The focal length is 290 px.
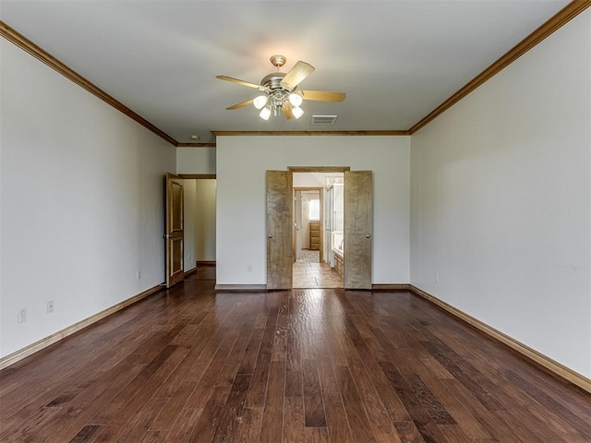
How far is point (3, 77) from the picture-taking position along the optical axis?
2.31 metres

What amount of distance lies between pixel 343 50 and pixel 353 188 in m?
2.62

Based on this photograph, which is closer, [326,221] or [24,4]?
[24,4]

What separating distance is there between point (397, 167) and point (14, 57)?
4.90m

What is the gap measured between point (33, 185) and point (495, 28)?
4.07 m

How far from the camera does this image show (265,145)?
16.5 feet

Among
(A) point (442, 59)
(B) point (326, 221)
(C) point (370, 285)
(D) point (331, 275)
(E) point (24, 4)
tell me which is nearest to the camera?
(E) point (24, 4)

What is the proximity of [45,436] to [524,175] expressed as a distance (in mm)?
3802

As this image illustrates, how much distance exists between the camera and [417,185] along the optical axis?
475 cm

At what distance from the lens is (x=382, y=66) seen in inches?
115

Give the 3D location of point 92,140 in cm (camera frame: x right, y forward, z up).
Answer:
(-233, 337, 93)

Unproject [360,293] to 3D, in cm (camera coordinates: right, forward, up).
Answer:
(106, 477, -118)

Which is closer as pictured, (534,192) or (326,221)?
(534,192)

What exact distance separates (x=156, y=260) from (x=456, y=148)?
480 cm

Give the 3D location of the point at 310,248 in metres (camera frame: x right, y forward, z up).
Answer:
(0.61, 11.71, -1.09)

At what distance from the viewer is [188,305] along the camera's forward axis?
405 centimetres

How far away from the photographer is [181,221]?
572cm

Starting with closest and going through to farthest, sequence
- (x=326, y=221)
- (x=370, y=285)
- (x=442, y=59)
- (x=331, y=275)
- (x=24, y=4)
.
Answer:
(x=24, y=4) < (x=442, y=59) < (x=370, y=285) < (x=331, y=275) < (x=326, y=221)

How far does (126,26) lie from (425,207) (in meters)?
4.19

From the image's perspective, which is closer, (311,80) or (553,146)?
(553,146)

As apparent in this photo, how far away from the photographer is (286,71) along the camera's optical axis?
2.97m

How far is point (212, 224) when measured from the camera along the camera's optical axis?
7.63 m

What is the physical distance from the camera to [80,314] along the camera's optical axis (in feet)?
10.2
